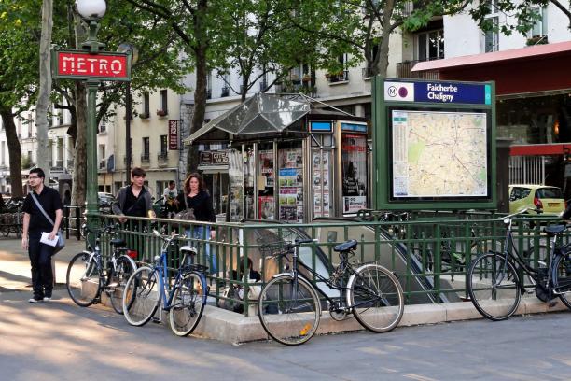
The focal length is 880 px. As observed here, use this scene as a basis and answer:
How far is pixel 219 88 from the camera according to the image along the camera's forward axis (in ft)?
161

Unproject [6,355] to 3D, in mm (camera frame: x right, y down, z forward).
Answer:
(-2438, 1437, 7645)

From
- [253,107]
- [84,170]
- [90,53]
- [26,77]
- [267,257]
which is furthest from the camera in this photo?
[26,77]

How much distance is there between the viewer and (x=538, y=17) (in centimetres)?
1686

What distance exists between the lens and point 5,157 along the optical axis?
7850 cm

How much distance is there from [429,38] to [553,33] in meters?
8.19

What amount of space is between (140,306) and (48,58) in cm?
704

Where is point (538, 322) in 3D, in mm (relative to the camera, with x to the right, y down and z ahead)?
(2616, 1363, 9047)

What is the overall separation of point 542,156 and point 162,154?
95.2 ft

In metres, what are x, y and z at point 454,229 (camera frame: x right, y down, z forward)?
(1.82, 0.42, 9.39)

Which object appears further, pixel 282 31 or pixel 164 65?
pixel 164 65

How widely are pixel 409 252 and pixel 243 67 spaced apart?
24.2 m

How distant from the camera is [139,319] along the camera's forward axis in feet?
30.7

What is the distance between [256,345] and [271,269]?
0.75 metres

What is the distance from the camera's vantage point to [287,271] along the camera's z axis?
8.09 m

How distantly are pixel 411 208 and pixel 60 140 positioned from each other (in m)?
57.8

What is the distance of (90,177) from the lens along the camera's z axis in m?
12.3

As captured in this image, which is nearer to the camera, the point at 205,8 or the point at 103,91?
the point at 205,8

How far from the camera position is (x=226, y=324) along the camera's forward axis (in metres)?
8.05

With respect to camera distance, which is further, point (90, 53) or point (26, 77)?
point (26, 77)

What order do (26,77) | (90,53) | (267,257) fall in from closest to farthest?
1. (267,257)
2. (90,53)
3. (26,77)

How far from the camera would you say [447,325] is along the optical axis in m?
8.91

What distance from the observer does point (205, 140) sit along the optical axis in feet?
59.2
